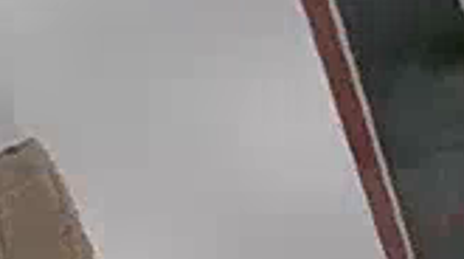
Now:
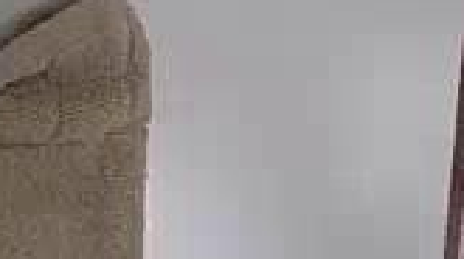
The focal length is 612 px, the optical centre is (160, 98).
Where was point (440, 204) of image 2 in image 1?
[348, 181]
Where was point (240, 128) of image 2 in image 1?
[168, 184]
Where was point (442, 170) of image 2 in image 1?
[339, 153]
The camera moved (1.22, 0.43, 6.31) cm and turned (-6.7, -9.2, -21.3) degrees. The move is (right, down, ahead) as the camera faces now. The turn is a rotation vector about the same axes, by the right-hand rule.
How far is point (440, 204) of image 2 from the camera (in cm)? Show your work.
In image 1: (348, 181)
Lens distortion: small
Without the rotation = (348, 181) rotated by (6.7, 9.2, 21.3) degrees = (423, 197)
Disparity in x = 423 - 440 = -17 px
Pixels from centre = 423 - 160 = 263 px
Depth = (focal length × move right - pixels from centre × move ahead) / disparity = (612 × 1.22 - 263 × 6.31) / (-17) = (746.64 - 1659.53) / (-17) = -912.89 / (-17) = 53.7 cm
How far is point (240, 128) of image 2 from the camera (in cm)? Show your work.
In image 1: (168, 184)
Lens distortion: small
Without the rotation = (168, 184) rotated by (6.7, 9.2, 21.3) degrees = (246, 129)
Disparity in x = 246 - 240 = 6 px, too small to triangulate
Depth by eye ≈ 33.7 cm
